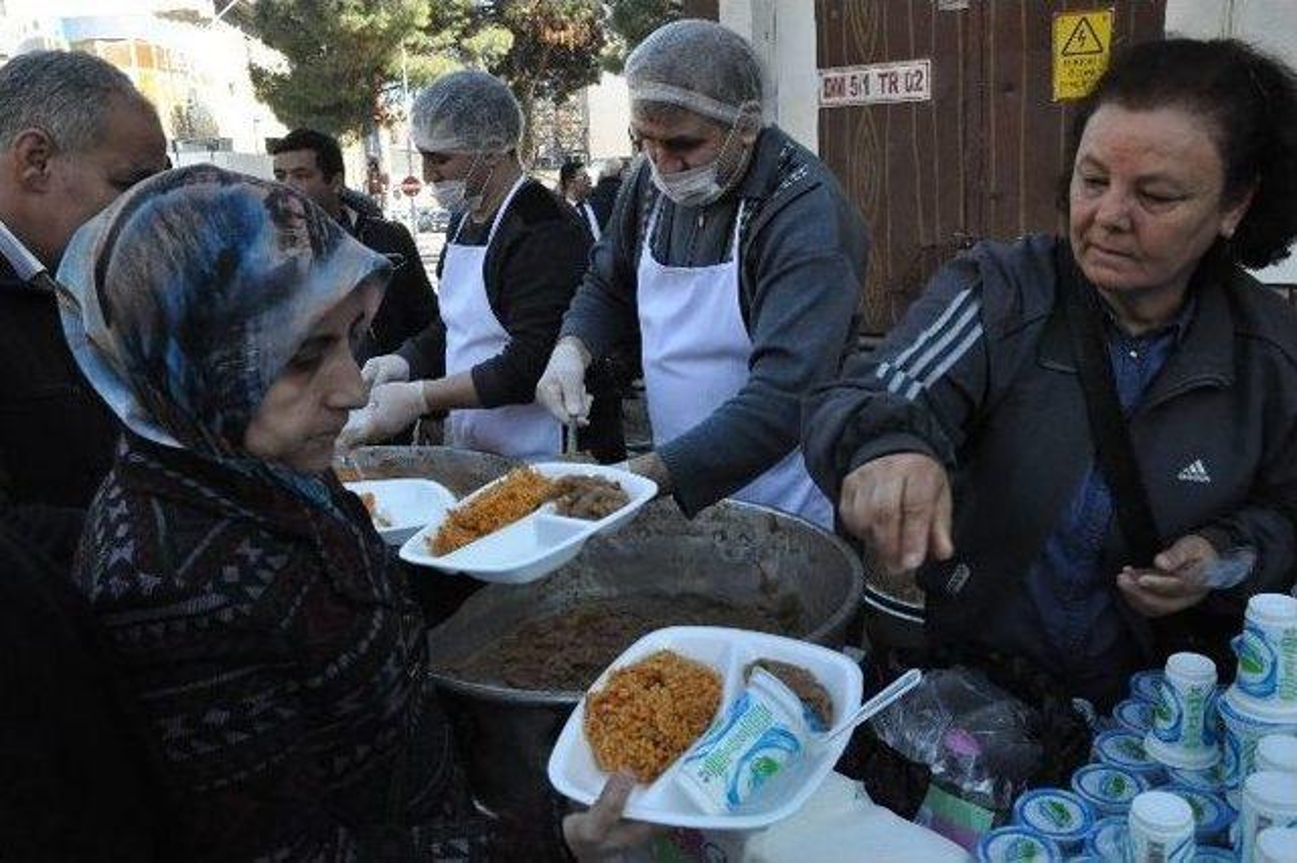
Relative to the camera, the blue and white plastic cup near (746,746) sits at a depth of 116 centimeters.
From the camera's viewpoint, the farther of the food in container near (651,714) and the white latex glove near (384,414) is the white latex glove.
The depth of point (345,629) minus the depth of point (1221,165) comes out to -19 centimeters.
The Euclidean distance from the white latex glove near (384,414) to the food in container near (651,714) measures 99 centimeters.
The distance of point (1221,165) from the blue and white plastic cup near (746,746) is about 69 centimeters.
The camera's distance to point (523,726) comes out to 129 centimeters.
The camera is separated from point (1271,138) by 132 centimeters.
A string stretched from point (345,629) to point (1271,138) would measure 96 centimeters.
